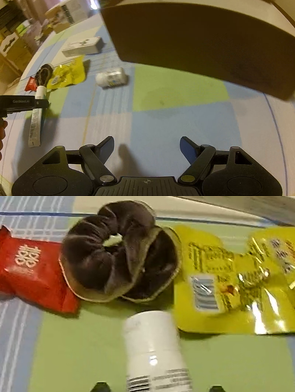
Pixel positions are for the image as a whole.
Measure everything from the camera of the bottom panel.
Looking at the dark velvet scrunchie @ (x=117, y=262), how wide is it? A rough figure will do.
Answer: 7 centimetres
Of the white tube @ (x=159, y=385) and the red candy wrapper @ (x=22, y=271), which has the smaller depth?
Answer: the white tube
depth of the crumpled yellow packet @ (x=254, y=279)
A rough figure will do.
Answer: 20 centimetres
